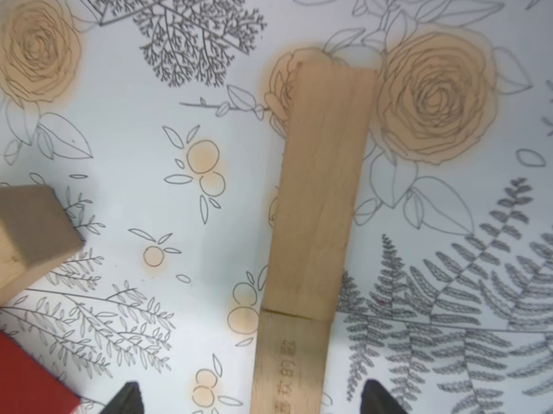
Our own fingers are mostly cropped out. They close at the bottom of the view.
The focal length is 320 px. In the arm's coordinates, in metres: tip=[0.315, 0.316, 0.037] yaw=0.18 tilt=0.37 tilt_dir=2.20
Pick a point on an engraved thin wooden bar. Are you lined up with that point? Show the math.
Engraved thin wooden bar: at (291, 398)
Where the gripper would land: (257, 362)
Error right in the image: about 0.012 m
Error up in the image: about -0.011 m
Image right, in the arm's axes = (cos(yaw), sin(yaw)) = (cos(0.18), sin(0.18)) = (0.984, 0.179)
Image up, in the arm's axes = (-sin(yaw), cos(yaw)) = (-0.179, 0.984)
Move = error right * image right + error up * image up = 0.012 * (0.984, 0.179) + (-0.011) * (-0.179, 0.984) = (0.014, -0.009) m
Target = tip + move = (0.315, 0.316) + (0.014, -0.009) = (0.329, 0.307) m
Length of the move = sqrt(0.014^2 + (-0.009)^2) = 0.017 m
Lined up (within 0.02 m)? 0.017 < 0.02, so yes
